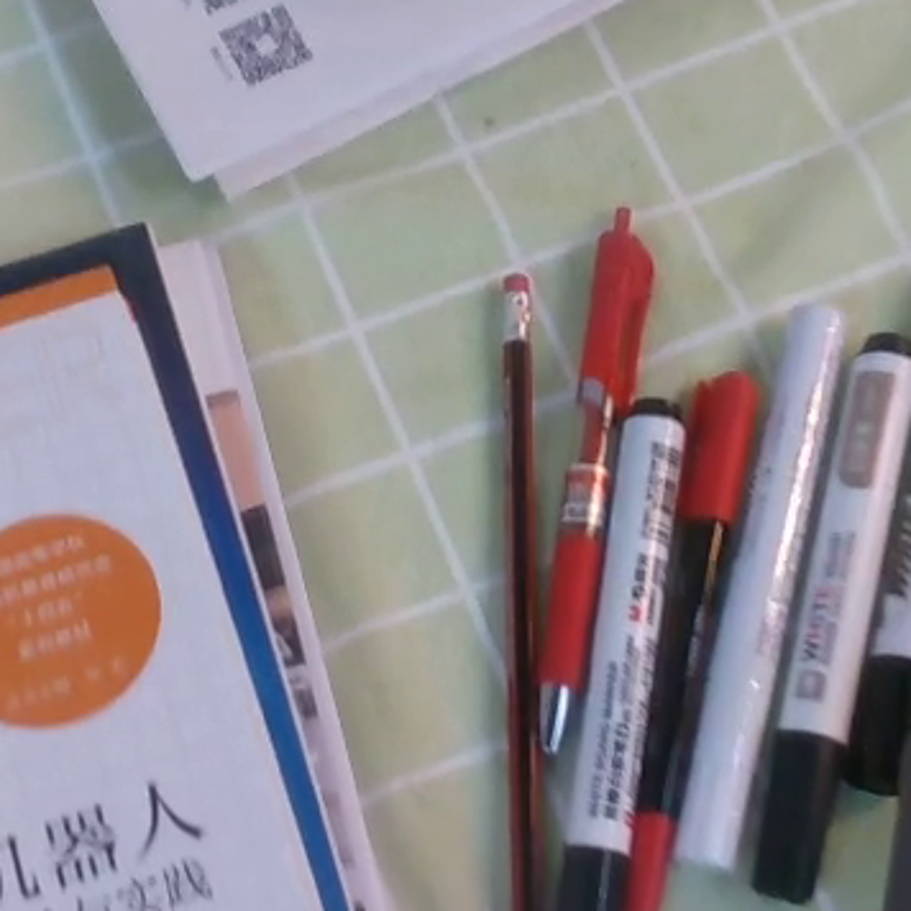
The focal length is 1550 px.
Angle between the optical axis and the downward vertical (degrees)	21
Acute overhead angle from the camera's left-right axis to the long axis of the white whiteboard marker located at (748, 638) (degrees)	75
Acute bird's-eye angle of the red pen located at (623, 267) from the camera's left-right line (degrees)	79
